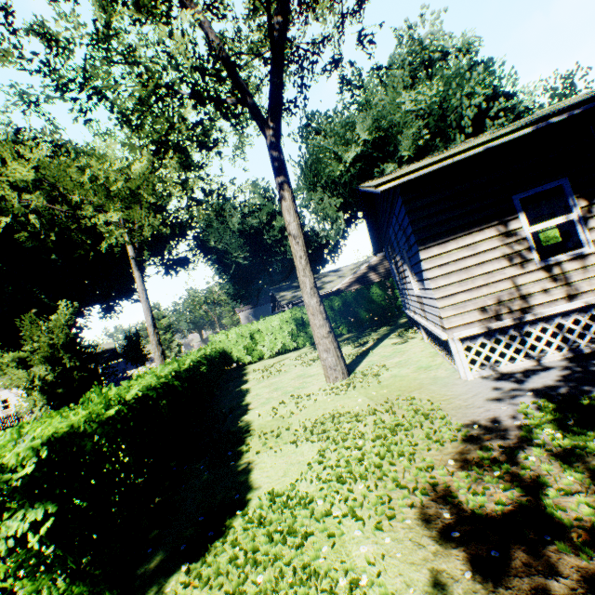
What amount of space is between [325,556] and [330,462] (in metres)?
1.89

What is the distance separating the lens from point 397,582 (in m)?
2.67

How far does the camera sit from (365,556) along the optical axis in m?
2.97

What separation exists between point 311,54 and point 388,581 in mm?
16726

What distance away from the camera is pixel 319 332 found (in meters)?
10.0

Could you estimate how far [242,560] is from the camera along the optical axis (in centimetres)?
350

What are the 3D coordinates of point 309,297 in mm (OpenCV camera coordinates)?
(395, -16, 10109)

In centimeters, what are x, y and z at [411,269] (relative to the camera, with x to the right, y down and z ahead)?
(338, -84, 883)

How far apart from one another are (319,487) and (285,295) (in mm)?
22677

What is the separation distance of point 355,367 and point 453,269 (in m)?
5.60

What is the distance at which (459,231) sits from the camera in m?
6.61

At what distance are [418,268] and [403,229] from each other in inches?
47.5

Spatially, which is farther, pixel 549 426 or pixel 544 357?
pixel 544 357

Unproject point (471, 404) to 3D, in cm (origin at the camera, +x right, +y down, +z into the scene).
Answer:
(321, 198, 547)

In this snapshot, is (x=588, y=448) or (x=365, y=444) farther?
(x=365, y=444)

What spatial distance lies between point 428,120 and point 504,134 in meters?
23.7

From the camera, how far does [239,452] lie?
6.66 m

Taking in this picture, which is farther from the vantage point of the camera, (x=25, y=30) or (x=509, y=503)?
(x=25, y=30)

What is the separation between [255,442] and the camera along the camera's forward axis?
6906 millimetres

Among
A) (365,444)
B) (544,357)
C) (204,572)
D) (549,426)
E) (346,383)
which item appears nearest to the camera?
(204,572)

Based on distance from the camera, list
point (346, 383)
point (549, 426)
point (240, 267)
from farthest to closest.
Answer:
1. point (240, 267)
2. point (346, 383)
3. point (549, 426)

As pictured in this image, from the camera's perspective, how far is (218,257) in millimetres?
49562

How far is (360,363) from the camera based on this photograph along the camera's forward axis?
448 inches
